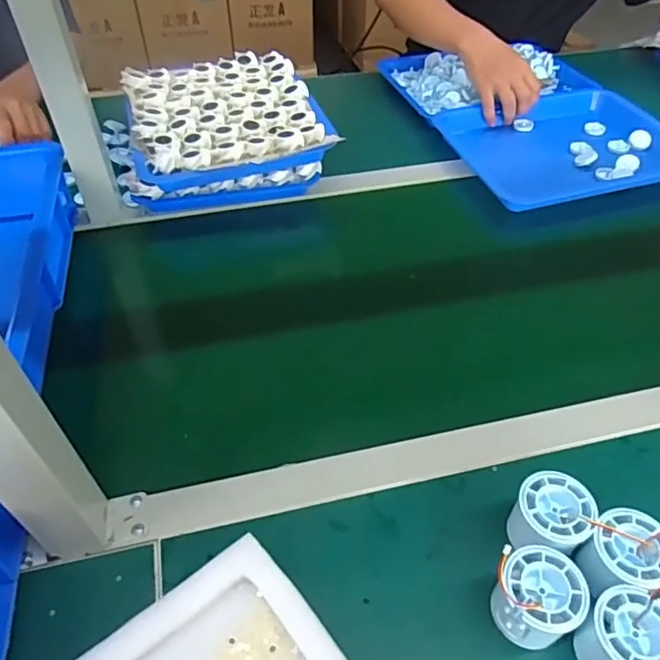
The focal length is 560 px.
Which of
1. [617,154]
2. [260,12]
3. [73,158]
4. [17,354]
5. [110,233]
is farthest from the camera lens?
[260,12]

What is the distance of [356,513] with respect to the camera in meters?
0.467

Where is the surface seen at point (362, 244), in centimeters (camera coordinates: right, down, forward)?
(4.9, -12.7, 83.6)

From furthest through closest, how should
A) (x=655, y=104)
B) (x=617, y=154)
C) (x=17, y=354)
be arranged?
(x=655, y=104), (x=617, y=154), (x=17, y=354)

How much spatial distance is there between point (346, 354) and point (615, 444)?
0.339 m

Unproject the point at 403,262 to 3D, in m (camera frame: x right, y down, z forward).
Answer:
(0.110, -0.102, 0.849)

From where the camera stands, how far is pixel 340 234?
824mm

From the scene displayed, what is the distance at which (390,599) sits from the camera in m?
0.419

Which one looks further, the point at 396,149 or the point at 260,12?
the point at 260,12

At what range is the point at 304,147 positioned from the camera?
71.0 cm

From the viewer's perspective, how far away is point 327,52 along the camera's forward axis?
241.3 centimetres

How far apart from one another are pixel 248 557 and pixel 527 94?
77.1 centimetres

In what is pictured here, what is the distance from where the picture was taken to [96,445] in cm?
63.9

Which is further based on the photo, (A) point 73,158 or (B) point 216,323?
(B) point 216,323

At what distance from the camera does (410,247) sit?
2.756 feet

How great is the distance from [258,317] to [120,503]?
1.359 feet

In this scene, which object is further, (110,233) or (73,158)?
(110,233)

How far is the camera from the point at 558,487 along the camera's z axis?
0.429m

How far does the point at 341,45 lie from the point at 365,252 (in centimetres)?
195.7

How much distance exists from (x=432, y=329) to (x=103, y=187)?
459mm

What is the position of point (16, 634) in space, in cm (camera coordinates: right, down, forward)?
(-22.6, 21.9, 40.4)

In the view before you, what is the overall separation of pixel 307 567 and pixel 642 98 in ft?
3.420

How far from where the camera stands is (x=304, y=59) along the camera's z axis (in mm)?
2189
